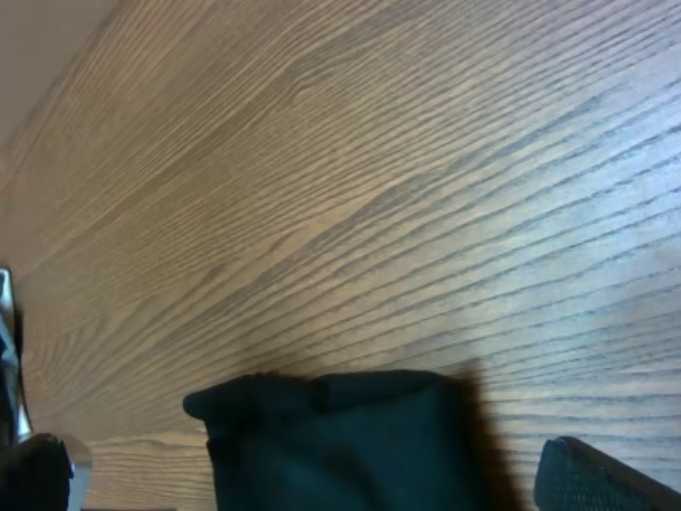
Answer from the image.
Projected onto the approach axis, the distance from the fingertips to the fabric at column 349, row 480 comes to 0.137 meters.
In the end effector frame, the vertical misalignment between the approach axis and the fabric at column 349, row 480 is 0.149 meters down.
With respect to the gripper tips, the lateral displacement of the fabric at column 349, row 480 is 0.025 meters right.
